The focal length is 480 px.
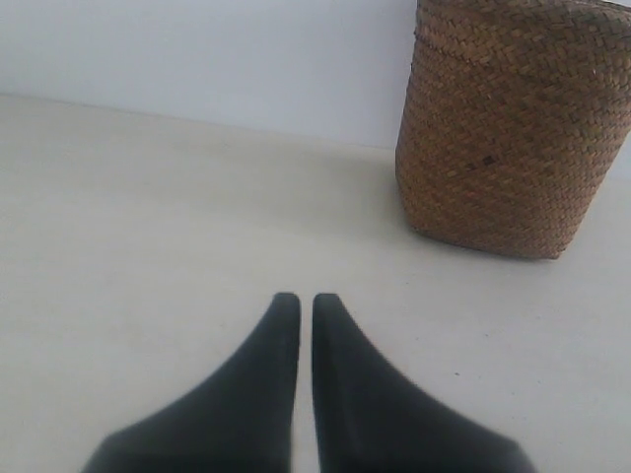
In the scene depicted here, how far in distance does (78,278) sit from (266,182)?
0.775 feet

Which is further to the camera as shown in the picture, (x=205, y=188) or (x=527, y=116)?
(x=205, y=188)

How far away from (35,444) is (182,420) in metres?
0.267

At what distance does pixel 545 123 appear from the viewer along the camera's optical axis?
0.411 metres

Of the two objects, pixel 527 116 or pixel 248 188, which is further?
pixel 248 188

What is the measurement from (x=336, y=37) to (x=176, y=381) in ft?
1.488

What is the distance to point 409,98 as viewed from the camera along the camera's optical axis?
508 mm

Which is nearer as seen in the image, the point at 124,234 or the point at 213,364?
the point at 213,364

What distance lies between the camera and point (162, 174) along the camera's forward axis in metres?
0.546

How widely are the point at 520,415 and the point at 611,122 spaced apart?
251 mm

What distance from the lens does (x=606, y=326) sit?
428 mm

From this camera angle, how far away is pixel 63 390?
30.5 cm

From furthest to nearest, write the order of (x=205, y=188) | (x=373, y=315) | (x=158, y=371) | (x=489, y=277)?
(x=205, y=188), (x=489, y=277), (x=373, y=315), (x=158, y=371)

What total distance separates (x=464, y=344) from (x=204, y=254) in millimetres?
233

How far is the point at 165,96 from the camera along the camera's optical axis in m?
0.670

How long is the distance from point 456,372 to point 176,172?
1.200 feet

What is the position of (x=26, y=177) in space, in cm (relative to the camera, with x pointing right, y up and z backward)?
(-29.4, 3.7, -50.1)

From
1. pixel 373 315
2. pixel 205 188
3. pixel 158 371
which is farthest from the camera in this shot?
pixel 205 188

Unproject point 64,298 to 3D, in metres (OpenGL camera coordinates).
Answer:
(-0.188, -0.063, -0.370)

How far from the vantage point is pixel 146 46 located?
631 mm

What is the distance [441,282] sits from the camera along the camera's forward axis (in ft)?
1.464

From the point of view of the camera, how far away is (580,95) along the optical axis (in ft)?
1.288

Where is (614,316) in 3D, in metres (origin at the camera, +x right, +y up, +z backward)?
(0.271, -0.092, -0.442)
